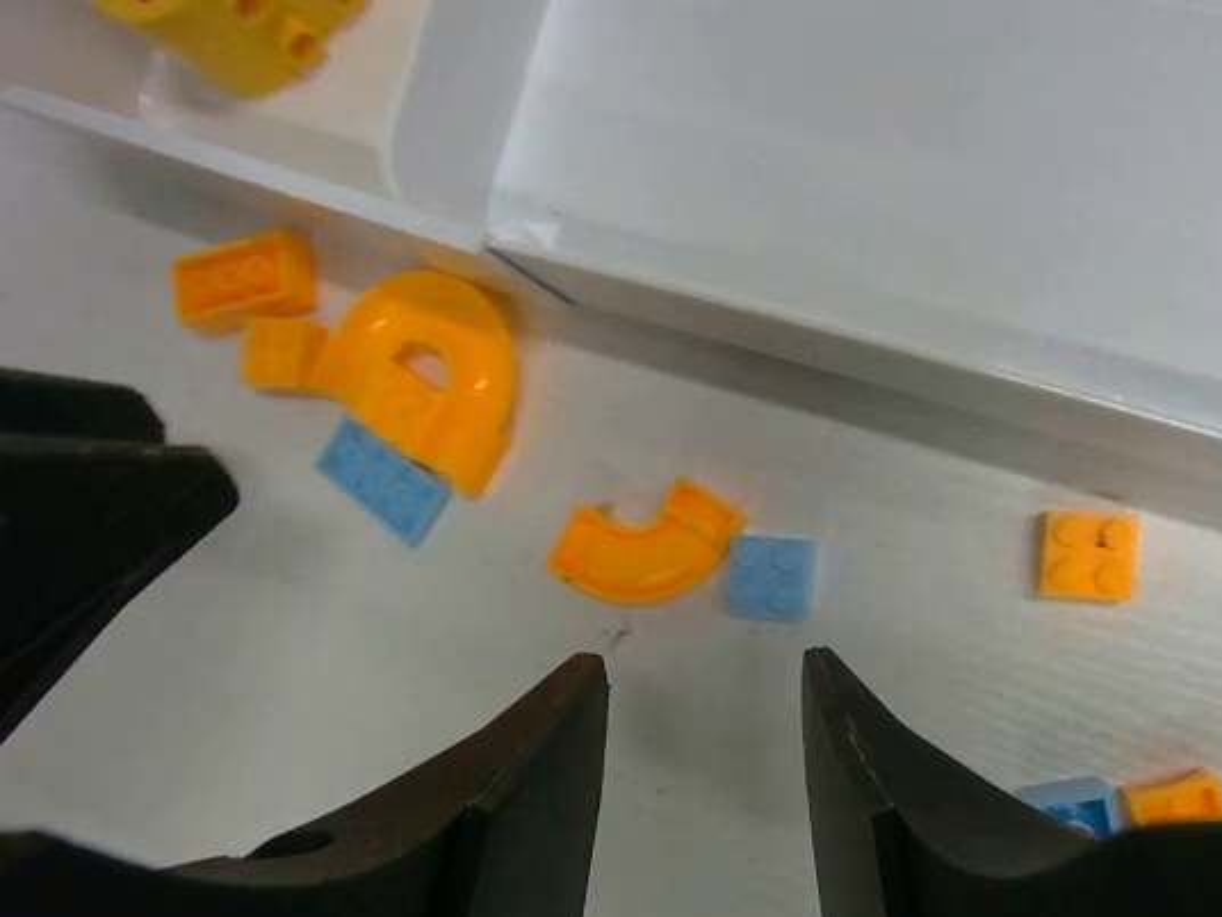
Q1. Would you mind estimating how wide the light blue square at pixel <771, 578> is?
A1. 1.8 centimetres or so.

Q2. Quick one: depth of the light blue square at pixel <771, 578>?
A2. 18.0 centimetres.

